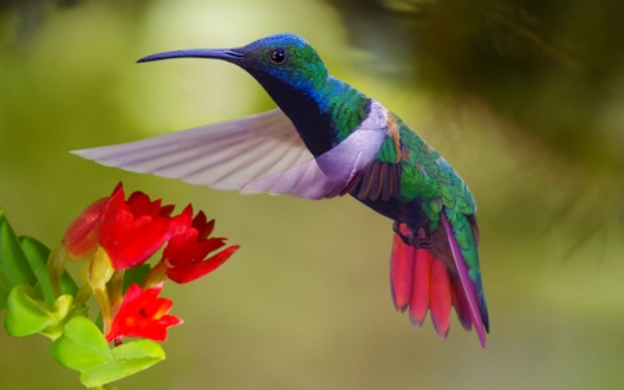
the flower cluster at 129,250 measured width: 4.1 centimetres
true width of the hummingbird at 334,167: 2.8 centimetres
